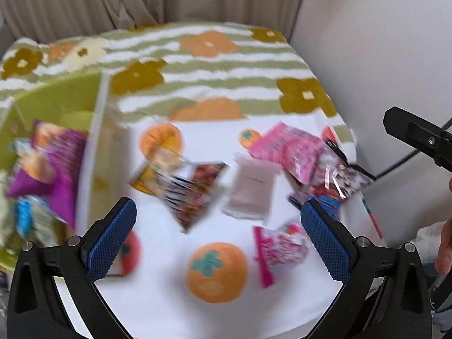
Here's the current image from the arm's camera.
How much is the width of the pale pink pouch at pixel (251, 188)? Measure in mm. 70 mm
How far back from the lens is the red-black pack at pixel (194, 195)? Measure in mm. 242 mm
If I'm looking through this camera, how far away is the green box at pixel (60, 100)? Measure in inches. 11 in
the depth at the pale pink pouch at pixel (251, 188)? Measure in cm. 30 cm
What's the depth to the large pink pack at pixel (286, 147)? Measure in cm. 34 cm
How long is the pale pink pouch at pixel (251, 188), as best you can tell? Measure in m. 0.10 m
